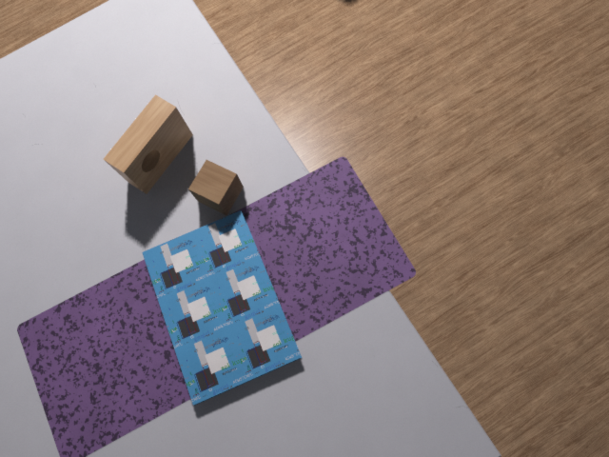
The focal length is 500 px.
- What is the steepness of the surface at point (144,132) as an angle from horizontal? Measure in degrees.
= 0
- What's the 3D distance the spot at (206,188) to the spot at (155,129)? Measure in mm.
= 106
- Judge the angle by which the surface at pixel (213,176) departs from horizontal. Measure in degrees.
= 0
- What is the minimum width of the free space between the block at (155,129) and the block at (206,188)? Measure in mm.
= 68
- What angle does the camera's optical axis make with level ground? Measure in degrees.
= 73
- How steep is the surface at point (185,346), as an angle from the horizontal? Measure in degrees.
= 0
